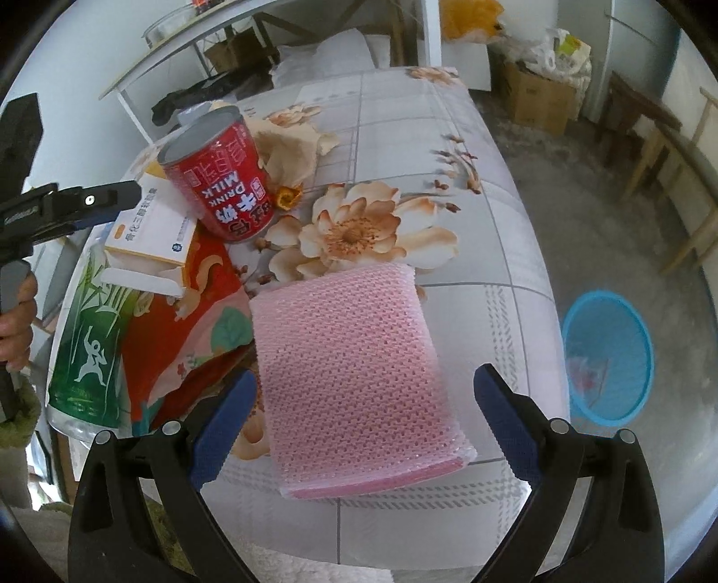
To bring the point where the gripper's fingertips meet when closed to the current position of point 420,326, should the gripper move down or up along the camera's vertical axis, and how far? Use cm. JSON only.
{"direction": "up", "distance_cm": 2.2}

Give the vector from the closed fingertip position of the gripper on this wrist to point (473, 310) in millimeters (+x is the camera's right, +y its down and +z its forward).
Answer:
(57, -28, 13)

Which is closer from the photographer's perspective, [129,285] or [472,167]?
[129,285]

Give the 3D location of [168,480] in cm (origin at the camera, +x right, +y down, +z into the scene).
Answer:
(-4.8, 4.5, 4.2)

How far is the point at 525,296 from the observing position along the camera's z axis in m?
0.148

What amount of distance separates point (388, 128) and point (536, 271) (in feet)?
0.624

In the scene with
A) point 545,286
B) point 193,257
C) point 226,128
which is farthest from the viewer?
point 193,257

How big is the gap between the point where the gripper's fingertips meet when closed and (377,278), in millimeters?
44

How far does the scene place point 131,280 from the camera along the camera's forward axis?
13.8 centimetres

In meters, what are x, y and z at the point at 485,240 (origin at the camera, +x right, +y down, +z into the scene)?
(0.076, -0.034, 0.162)

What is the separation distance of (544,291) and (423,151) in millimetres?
149

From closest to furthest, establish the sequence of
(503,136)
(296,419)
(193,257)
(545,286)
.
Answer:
(296,419) → (545,286) → (193,257) → (503,136)

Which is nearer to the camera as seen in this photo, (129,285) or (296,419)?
(296,419)

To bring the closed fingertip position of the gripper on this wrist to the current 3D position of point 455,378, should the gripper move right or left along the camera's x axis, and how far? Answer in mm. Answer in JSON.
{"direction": "right", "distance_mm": 43}

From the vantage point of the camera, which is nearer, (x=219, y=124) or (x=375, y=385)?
(x=375, y=385)

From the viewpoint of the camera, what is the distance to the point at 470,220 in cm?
17.0

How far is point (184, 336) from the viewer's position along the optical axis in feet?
0.542

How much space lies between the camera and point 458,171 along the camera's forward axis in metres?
0.194

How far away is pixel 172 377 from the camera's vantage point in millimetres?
140

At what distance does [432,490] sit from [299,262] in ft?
0.513

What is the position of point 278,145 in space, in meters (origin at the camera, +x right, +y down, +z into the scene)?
(-0.073, -0.125, 0.198)

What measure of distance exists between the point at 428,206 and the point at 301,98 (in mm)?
300

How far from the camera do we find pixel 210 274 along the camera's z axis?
187 millimetres

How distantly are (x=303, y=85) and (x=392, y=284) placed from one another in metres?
0.425

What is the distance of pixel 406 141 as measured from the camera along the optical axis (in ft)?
0.725

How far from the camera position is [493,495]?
0.318ft

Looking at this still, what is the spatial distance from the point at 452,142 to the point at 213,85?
3.334 feet
